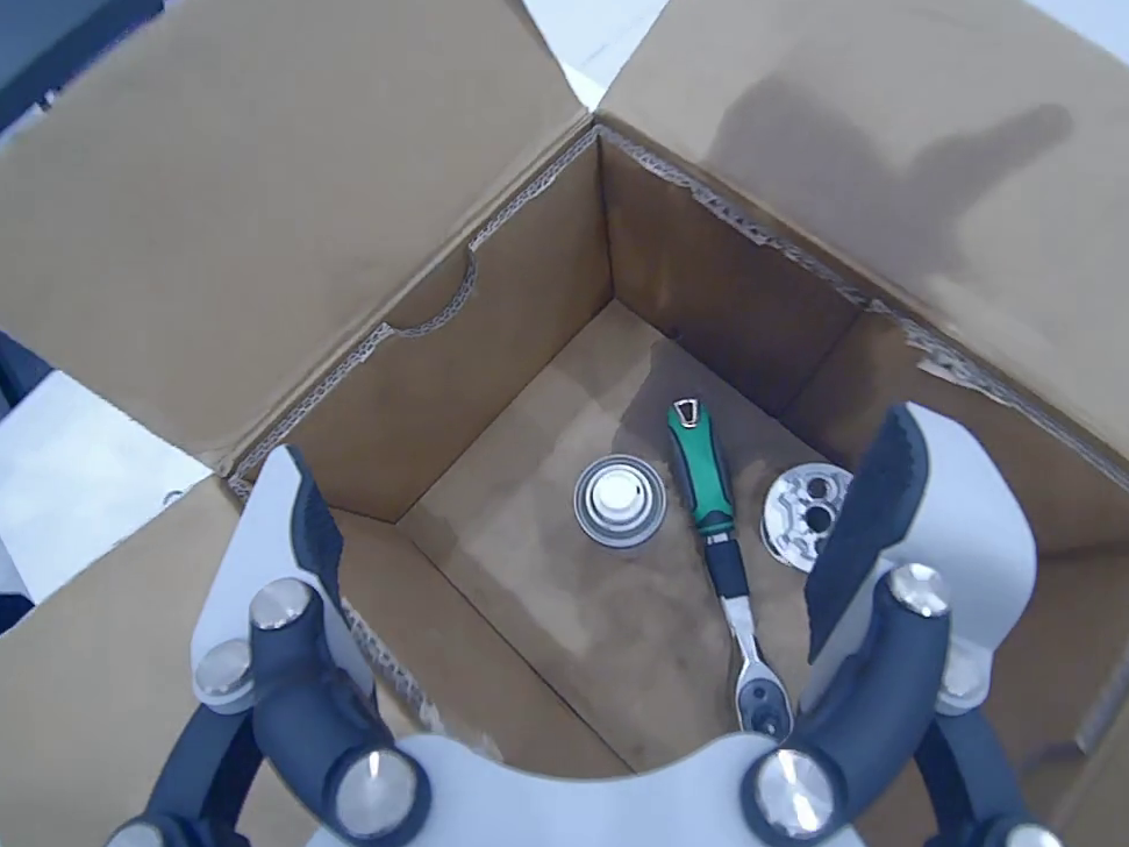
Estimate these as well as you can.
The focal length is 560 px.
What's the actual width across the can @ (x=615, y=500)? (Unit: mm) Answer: around 56 mm
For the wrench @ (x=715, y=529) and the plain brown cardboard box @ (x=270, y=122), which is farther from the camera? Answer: the wrench
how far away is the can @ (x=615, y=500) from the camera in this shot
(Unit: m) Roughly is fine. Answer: around 0.33 m
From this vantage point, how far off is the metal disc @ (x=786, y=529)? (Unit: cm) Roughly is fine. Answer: around 29 cm
